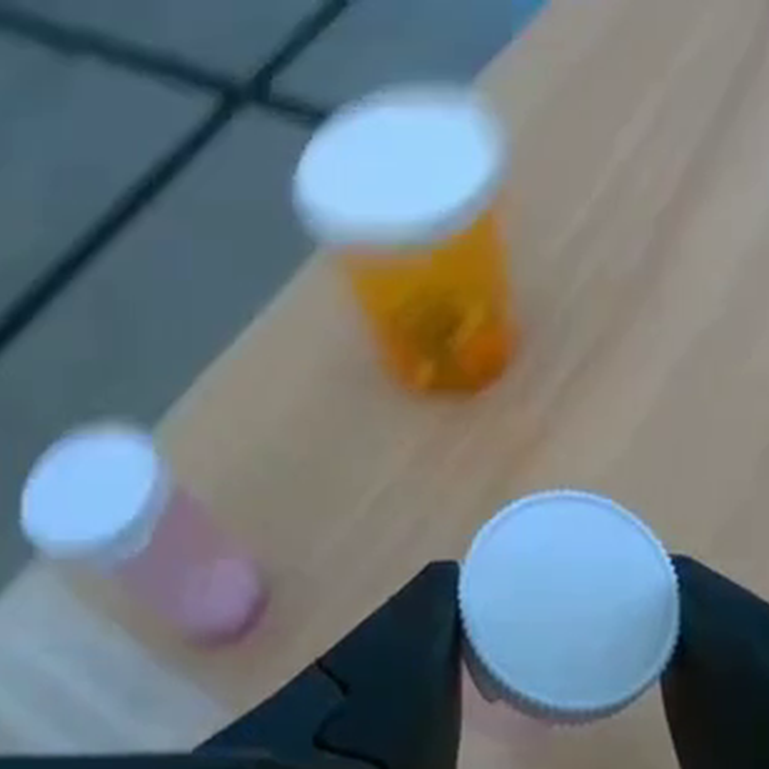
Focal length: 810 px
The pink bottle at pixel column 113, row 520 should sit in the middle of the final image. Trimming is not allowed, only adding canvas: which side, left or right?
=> Left
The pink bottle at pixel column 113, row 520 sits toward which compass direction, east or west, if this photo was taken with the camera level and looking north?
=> West
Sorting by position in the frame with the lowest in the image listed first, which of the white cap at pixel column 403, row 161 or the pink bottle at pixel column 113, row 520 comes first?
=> The pink bottle
